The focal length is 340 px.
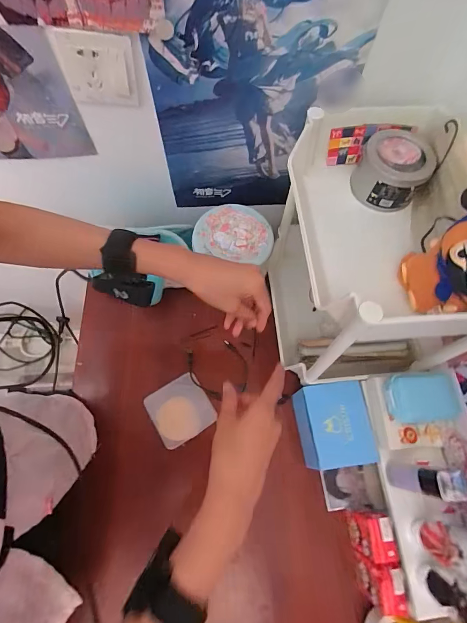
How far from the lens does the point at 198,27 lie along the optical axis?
14.74 inches

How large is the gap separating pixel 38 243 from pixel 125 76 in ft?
0.825

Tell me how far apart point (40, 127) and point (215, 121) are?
0.844 ft

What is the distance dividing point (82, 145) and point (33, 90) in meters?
0.098

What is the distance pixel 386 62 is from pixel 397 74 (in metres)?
0.023

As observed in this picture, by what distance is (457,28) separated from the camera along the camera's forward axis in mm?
381

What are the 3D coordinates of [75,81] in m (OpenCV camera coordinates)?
(-0.203, -0.297, 0.425)

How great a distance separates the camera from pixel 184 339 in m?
0.638

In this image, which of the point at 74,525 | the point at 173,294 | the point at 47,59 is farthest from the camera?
the point at 173,294

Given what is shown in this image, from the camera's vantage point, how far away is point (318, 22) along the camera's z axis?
1.234 ft

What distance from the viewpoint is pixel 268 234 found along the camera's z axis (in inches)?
21.80

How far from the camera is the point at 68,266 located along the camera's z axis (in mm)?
372

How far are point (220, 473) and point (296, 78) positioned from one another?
18.91 inches

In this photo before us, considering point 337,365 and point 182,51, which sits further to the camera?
point 337,365

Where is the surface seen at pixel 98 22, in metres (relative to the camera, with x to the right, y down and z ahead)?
(-0.151, -0.322, 0.365)

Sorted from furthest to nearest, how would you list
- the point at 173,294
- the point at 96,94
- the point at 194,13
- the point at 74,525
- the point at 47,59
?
the point at 173,294 > the point at 74,525 > the point at 96,94 > the point at 47,59 > the point at 194,13

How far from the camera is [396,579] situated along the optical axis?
438 millimetres

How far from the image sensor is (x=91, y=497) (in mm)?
527

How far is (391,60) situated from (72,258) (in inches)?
18.05

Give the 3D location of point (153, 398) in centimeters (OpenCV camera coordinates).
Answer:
(-13.3, 14.5, 56.7)

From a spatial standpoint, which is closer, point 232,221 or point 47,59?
point 47,59

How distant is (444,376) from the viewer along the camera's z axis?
46.3 cm

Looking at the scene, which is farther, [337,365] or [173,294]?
[173,294]
